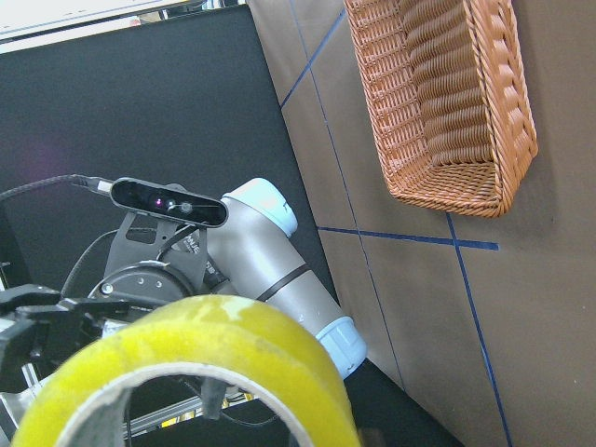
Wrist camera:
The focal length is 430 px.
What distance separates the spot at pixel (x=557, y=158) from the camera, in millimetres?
The spot at pixel (x=557, y=158) sits about 393 mm away.

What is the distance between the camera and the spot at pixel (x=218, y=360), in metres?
It's 0.104 m away.

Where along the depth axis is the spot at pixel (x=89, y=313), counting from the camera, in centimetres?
It's about 28.9 cm away.

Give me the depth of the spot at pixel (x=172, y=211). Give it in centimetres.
Approximately 34.4 cm.

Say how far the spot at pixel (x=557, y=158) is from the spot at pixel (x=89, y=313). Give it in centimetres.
Roughly 40.9 cm in a straight line.

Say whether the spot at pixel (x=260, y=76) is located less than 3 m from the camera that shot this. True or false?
true

